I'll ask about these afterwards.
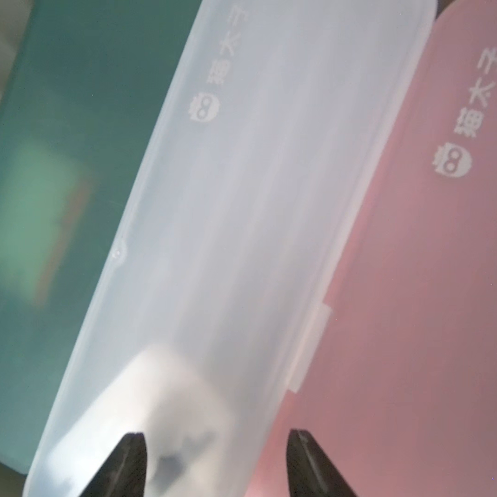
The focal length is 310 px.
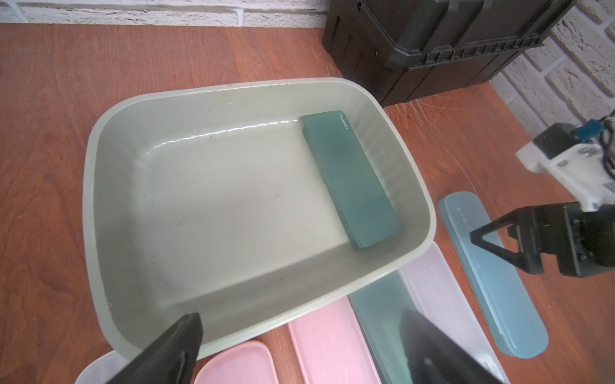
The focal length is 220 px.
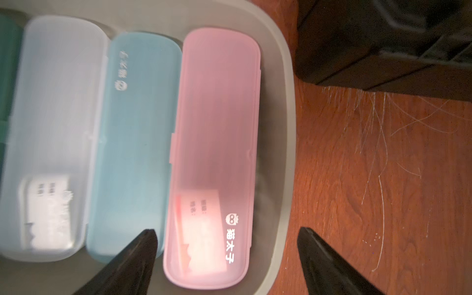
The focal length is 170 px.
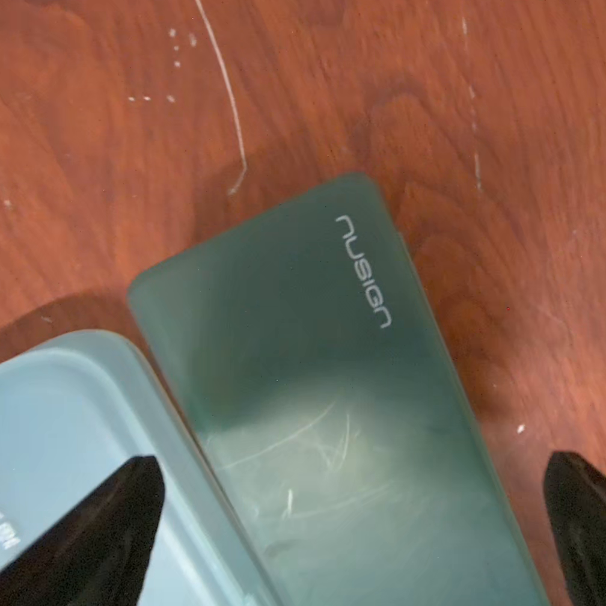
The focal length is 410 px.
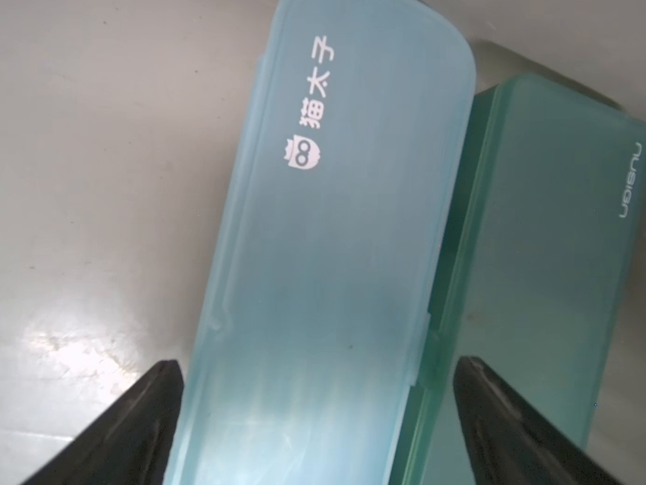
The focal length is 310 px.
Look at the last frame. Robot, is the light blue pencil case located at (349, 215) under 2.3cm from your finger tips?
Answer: No
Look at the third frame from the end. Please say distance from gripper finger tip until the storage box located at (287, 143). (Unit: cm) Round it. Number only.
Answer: 8
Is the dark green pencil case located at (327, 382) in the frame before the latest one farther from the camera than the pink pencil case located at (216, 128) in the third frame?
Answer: No
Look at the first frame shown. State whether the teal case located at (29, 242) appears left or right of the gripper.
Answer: left
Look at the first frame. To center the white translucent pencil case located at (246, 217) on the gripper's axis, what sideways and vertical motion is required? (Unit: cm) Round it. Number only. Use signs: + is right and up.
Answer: (+1, +6)
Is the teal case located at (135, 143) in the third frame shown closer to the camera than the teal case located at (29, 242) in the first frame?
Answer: No
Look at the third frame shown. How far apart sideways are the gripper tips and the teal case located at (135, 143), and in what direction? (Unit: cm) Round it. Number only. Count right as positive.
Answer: -10
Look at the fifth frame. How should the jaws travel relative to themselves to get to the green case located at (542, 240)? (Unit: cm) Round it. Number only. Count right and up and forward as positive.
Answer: (+7, +3, +3)
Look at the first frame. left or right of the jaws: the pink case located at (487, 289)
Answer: right
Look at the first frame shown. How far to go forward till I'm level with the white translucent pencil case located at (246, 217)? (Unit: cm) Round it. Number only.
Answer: 5
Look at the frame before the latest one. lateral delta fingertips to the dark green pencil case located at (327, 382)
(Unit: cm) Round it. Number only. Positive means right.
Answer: -1
